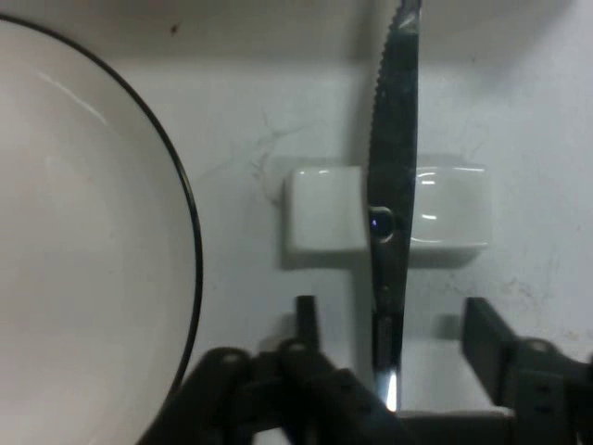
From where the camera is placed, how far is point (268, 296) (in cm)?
20.2

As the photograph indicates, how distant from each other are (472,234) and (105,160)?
13.2cm

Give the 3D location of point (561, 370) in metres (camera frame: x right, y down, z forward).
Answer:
(0.058, 0.033, 0.124)

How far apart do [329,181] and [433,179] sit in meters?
0.036

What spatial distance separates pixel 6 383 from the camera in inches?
7.68

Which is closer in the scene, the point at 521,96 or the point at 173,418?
the point at 173,418

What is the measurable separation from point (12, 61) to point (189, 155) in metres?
0.068

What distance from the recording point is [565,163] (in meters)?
0.210

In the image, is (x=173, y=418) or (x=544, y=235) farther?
(x=544, y=235)

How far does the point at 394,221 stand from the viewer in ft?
0.626

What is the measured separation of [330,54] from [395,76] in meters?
0.030

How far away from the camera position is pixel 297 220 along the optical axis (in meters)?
0.196

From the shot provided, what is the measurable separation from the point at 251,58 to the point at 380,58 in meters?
0.049

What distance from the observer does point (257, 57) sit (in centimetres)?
21.3

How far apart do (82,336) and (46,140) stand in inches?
2.82

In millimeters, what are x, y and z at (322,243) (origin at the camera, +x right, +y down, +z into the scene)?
(9, 8, 195)

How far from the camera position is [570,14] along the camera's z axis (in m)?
0.218

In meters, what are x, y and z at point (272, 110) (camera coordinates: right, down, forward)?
(-0.009, -0.042, 0.210)

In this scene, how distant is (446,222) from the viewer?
0.193m

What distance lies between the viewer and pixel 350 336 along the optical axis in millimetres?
201
